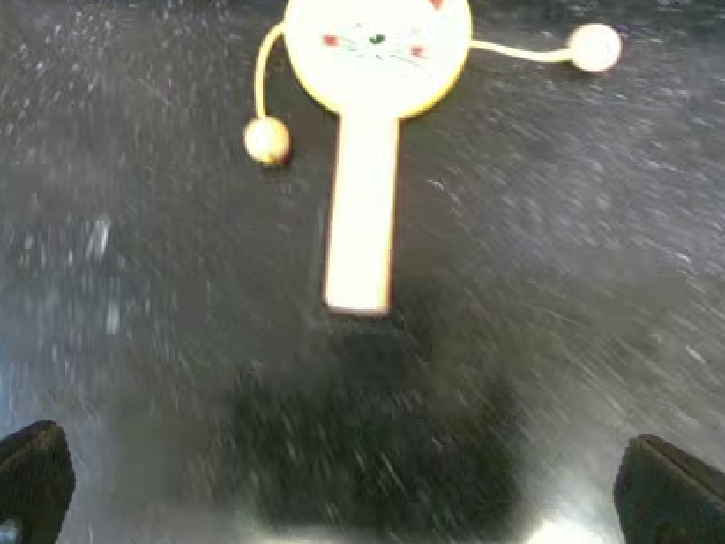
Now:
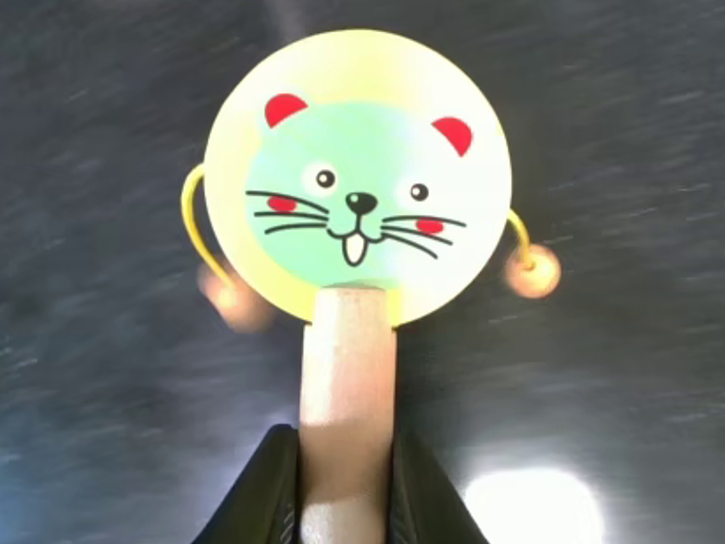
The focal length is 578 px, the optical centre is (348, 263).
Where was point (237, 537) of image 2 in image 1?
on the gripper
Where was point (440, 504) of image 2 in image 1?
on the gripper
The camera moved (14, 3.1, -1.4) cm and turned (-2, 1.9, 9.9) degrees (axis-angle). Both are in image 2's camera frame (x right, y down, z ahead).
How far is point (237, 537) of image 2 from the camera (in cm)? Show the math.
In image 1: it moves with the camera, so can't triangulate
Depth ≈ 6.3 cm
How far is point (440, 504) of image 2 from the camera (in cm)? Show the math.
In image 1: it moves with the camera, so can't triangulate
Depth ≈ 7.2 cm
